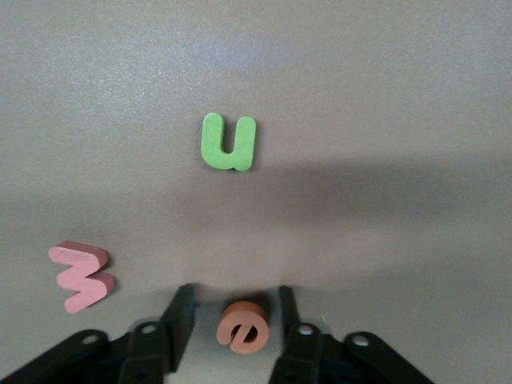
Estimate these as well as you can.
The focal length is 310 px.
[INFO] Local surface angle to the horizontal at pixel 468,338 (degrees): 0
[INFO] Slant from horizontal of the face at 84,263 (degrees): 3
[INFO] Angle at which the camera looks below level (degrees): 79
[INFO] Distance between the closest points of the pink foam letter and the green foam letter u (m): 0.070
